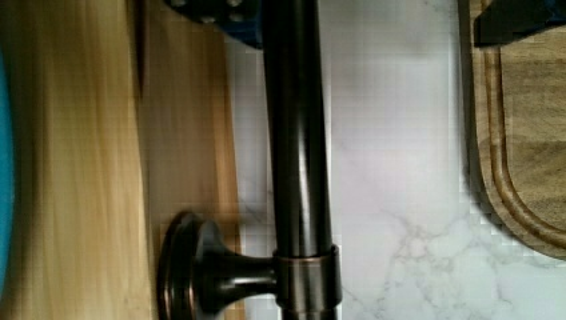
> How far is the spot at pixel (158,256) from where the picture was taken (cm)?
Its depth is about 13 centimeters.
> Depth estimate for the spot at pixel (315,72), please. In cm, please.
15 centimeters.
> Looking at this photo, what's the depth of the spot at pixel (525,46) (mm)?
Its depth is about 212 millimeters.
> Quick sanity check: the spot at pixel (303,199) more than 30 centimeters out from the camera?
No.
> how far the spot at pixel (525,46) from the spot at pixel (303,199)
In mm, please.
Close to 151 millimeters.
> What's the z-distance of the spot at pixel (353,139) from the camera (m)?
Estimated at 0.24 meters.
